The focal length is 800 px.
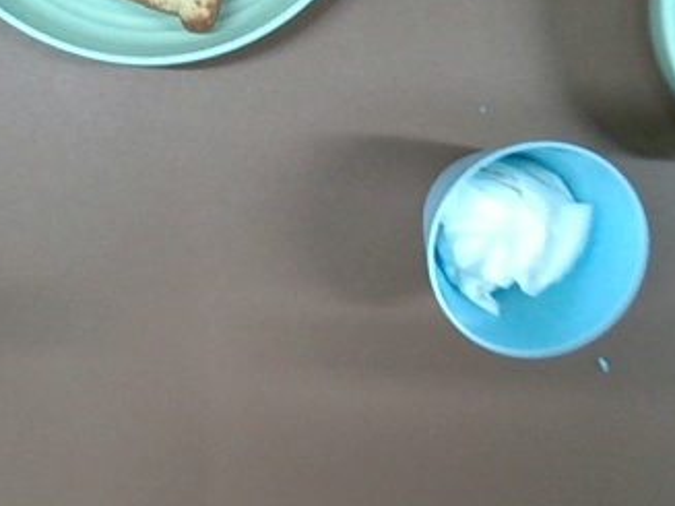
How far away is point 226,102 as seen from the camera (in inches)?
13.77

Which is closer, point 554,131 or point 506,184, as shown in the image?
point 506,184

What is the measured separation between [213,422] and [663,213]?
23.0 cm

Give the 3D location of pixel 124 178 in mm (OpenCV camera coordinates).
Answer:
(-95, -33, 355)

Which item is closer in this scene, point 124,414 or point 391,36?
point 391,36

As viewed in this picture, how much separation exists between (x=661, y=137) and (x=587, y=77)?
43mm

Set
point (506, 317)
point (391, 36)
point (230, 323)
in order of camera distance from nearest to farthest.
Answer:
point (506, 317), point (391, 36), point (230, 323)

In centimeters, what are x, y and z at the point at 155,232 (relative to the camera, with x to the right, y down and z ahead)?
(-8.2, -0.9, 36.0)

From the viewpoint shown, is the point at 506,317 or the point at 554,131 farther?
the point at 554,131

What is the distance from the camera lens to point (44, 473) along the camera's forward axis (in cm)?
38.3

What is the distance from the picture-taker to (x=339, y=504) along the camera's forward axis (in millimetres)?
392

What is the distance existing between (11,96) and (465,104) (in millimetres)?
197

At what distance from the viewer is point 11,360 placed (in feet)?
1.22

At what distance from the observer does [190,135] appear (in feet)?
1.16

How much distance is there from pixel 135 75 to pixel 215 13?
0.159 feet

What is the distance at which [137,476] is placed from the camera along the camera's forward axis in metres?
0.39

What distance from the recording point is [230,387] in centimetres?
37.7

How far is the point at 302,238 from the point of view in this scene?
0.36 m

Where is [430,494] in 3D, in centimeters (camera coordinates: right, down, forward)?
(4.6, 12.0, 39.3)

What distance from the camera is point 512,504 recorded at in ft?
1.30

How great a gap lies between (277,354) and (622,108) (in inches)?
7.43

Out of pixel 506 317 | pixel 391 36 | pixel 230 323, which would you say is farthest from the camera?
pixel 230 323

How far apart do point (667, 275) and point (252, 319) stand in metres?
0.19
